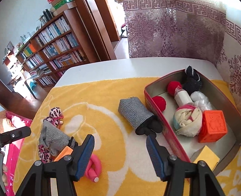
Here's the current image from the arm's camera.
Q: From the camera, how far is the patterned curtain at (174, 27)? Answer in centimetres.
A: 36.0 centimetres.
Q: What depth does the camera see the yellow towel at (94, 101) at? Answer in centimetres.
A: 33.6 centimetres.
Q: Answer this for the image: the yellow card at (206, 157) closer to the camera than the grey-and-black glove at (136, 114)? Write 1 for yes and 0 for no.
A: 1
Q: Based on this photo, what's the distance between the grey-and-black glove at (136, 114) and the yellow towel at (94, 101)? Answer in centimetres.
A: 16.8 centimetres.
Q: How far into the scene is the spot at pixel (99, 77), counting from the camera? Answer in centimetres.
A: 42.4 centimetres.
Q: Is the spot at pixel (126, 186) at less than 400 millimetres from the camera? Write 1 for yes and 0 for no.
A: 1
